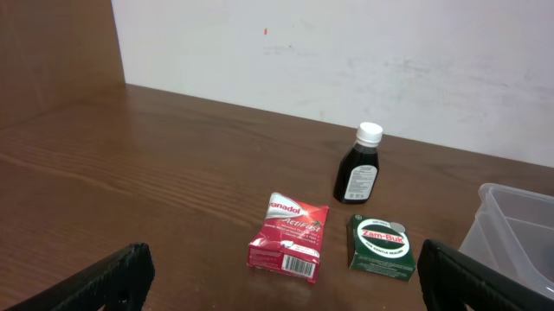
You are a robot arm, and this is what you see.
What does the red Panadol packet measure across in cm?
6.1
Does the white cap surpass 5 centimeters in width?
no
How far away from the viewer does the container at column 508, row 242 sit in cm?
22.1
